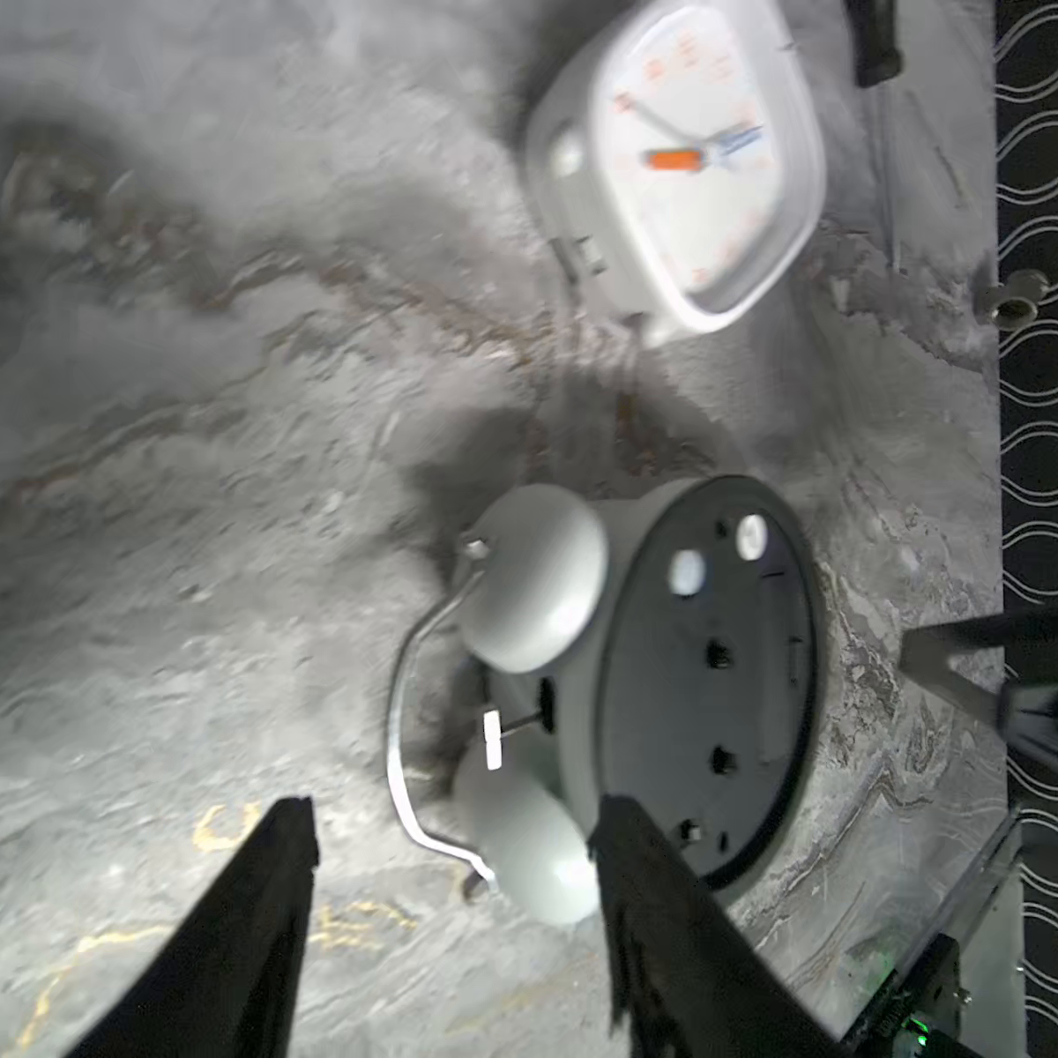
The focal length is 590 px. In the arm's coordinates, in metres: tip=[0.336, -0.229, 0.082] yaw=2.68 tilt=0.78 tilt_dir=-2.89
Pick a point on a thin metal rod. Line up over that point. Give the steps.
Thin metal rod: at (399, 696)
Where the gripper would land: (295, 714)
Offset right in the image ~ 0.030 m
Offset up in the image ~ -0.001 m
Image right, in the arm's axes = (cos(yaw), sin(yaw)) = (cos(2.68), sin(2.68)) = (-0.895, 0.445)
Image up, in the arm's axes = (-sin(yaw), cos(yaw)) = (-0.445, -0.895)
Move = offset right * image right + offset up * image up = 0.030 * (-0.895, 0.445) + (-0.001) * (-0.445, -0.895) = (-0.026, 0.014) m
Target = tip + move = (0.336, -0.229) + (-0.026, 0.014) = (0.310, -0.215) m
Length of the move = sqrt((-0.026)**2 + 0.014**2) = 0.030 m
Lined up to begin with (within 0.02 m)? 0.030 >= 0.02, so no
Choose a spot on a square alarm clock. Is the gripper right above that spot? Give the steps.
Square alarm clock: at (676, 160)
Where the gripper would land: (295, 714)
Offset right in the image ~ 0.107 m
Offset up in the image ~ 0.151 m
Image right, in the arm's axes = (cos(yaw), sin(yaw)) = (cos(2.68), sin(2.68)) = (-0.895, 0.445)
Image up, in the arm's axes = (-sin(yaw), cos(yaw)) = (-0.445, -0.895)
Move = offset right * image right + offset up * image up = 0.107 * (-0.895, 0.445) + 0.151 * (-0.445, -0.895) = (-0.163, -0.088) m
Target = tip + move = (0.336, -0.229) + (-0.163, -0.088) = (0.173, -0.317) m
Length of the move = sqrt((-0.163)**2 + (-0.088)**2) = 0.185 m
Lined up (within 0.02 m)? 0.185 >= 0.02, so no
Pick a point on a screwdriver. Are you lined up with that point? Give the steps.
Screwdriver: at (870, 63)
Where the gripper would land: (295, 714)
Offset right in the image ~ 0.326 m
Offset up in the image ~ 0.285 m
Image right, in the arm's axes = (cos(yaw), sin(yaw)) = (cos(2.68), sin(2.68)) = (-0.895, 0.445)
Image up, in the arm's axes = (-sin(yaw), cos(yaw)) = (-0.445, -0.895)
Move = offset right * image right + offset up * image up = 0.326 * (-0.895, 0.445) + 0.285 * (-0.445, -0.895) = (-0.419, -0.110) m
Target = tip + move = (0.336, -0.229) + (-0.419, -0.110) = (-0.083, -0.339) m
Length of the move = sqrt((-0.419)**2 + (-0.110)**2) = 0.433 m
Lined up (within 0.02 m)? 0.433 >= 0.02, so no
